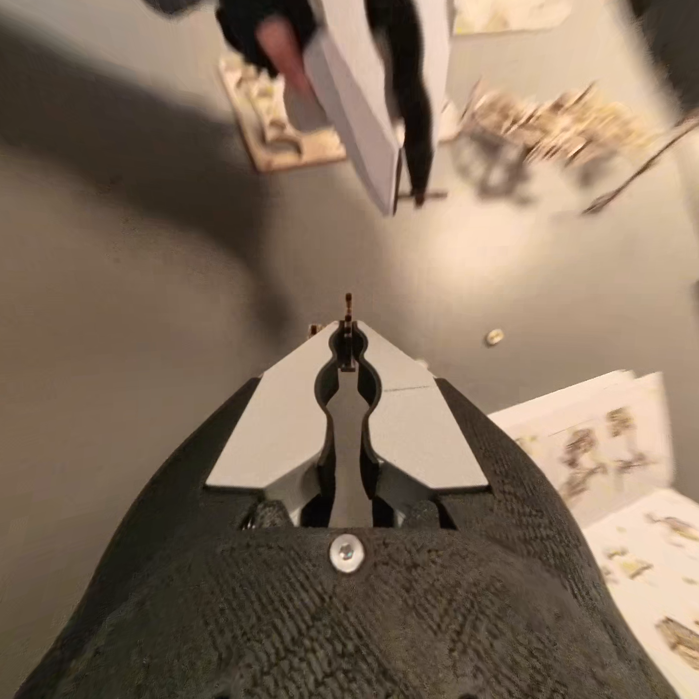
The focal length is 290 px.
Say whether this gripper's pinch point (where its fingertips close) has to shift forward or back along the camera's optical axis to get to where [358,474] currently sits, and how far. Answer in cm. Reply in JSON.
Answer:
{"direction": "forward", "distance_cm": 2.3}

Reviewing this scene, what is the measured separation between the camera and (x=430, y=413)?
83 millimetres

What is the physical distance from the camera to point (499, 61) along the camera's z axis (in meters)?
0.27

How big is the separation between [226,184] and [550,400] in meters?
0.27

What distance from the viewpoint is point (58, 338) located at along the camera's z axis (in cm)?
15.8

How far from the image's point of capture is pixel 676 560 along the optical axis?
170 mm

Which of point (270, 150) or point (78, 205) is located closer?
point (78, 205)

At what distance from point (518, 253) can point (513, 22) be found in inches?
9.73

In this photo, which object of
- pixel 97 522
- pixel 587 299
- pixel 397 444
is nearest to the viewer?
pixel 397 444

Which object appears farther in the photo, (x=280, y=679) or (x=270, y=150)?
(x=270, y=150)

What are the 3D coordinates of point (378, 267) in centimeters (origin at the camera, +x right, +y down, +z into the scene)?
(2.0, -5.7, 20.4)

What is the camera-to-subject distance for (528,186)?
0.25m

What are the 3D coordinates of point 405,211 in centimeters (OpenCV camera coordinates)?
(4.1, -10.2, 21.7)

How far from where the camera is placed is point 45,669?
4.1cm

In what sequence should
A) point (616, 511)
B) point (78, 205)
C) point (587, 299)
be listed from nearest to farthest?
1. point (78, 205)
2. point (616, 511)
3. point (587, 299)

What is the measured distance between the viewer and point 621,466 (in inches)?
7.68

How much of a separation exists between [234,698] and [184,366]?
0.16 m

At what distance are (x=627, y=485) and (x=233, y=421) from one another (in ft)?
0.85

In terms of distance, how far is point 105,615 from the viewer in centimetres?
4.7

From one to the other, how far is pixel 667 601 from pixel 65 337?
34.9 cm

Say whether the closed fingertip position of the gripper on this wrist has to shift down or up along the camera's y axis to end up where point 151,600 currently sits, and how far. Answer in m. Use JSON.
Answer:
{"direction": "down", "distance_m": 0.052}

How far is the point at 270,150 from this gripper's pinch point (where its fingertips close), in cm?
14.5

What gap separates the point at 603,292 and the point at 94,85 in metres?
0.39

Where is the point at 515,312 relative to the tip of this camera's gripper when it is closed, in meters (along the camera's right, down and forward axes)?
(0.125, -0.014, 0.066)

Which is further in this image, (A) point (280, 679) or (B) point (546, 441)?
(B) point (546, 441)

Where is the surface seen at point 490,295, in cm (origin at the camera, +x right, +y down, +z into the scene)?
(10.5, -4.0, 21.8)

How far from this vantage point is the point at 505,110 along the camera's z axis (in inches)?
9.07
